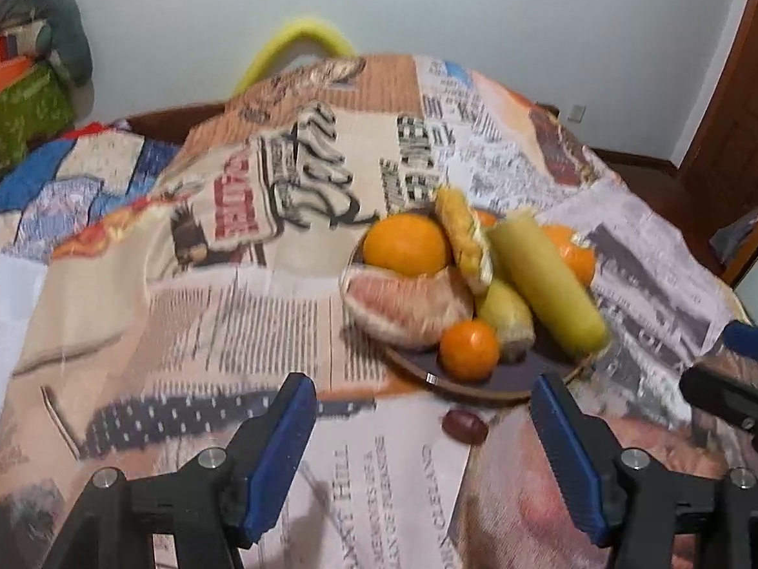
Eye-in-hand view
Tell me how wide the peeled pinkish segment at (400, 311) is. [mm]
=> 43 millimeters.
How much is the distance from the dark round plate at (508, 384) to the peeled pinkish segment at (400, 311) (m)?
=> 0.084 meters.
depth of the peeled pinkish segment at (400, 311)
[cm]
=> 23.3 centimeters.
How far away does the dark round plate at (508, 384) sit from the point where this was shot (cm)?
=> 24.5 centimeters.
